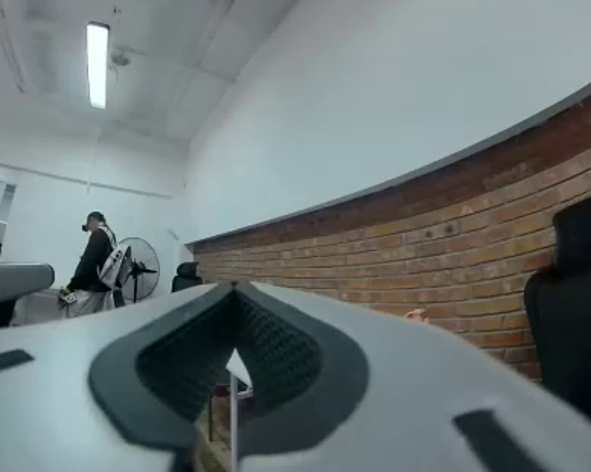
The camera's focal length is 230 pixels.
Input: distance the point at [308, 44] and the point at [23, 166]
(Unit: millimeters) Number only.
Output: 3822
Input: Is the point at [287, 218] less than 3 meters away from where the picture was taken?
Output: Yes.
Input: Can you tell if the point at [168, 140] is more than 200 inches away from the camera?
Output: No.
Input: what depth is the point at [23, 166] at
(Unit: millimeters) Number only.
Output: 1633
